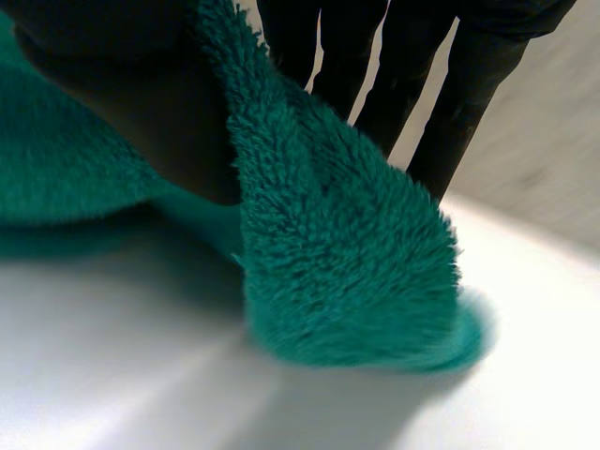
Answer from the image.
Input: From this vantage point, how far off is pixel (592, 85), in cm?
Output: 47.6
Input: Which of these two is further from the camera: pixel (584, 266), pixel (463, 195)?
Output: pixel (463, 195)
Input: Please determine how far apart pixel (592, 85) and pixel (584, 266) are. [cm]
Output: 23.7
Input: please estimate depth for pixel (484, 226)
[cm]
Output: 52.0
Input: How far is pixel (579, 20) from where the picture was taken, in cm?
Output: 46.7
